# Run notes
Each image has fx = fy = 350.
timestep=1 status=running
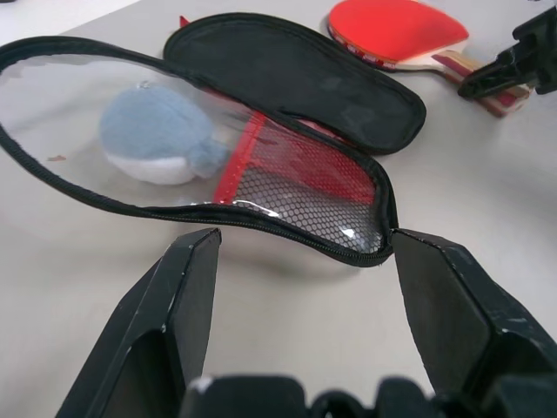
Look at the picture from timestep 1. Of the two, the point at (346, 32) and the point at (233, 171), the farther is the point at (346, 32).
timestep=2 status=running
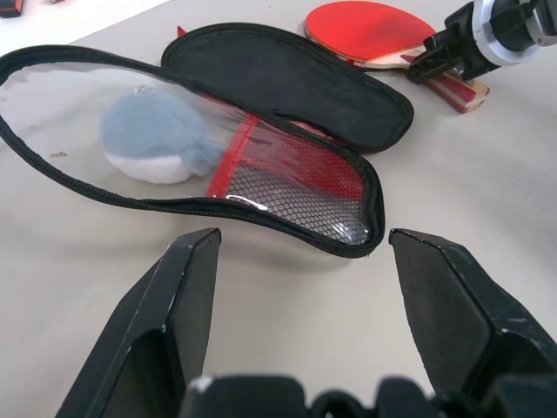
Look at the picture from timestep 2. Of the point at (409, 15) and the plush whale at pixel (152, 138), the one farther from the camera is the point at (409, 15).
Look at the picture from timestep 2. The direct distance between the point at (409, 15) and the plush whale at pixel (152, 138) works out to 0.37 m.
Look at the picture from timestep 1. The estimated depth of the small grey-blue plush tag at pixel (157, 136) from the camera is 0.21 m.
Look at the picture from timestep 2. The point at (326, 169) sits 0.26 m from the camera.
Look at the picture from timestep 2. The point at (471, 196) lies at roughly 0.26 m from the camera.
